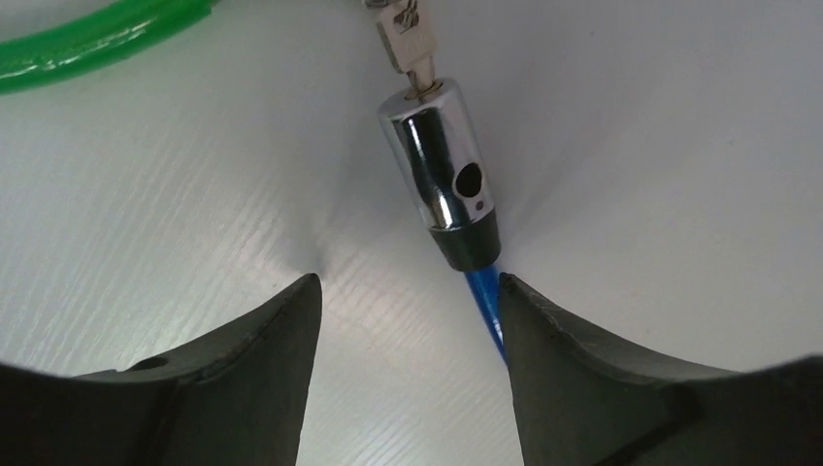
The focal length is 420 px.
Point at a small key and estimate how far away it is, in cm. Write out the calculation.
Position in the image: (410, 58)
Edge pixels: (387, 50), (435, 39)
Span in pixels = √((435 − 387)² + (50 − 39)²) = 49 px
Actual span ≈ 1.4 cm
Distance from the camera = focal length × actual span / span in pixels = 420 × 1.4 / 49 = 12.0 cm
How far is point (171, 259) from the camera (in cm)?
14.6
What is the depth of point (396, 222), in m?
0.151
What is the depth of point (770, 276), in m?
0.184
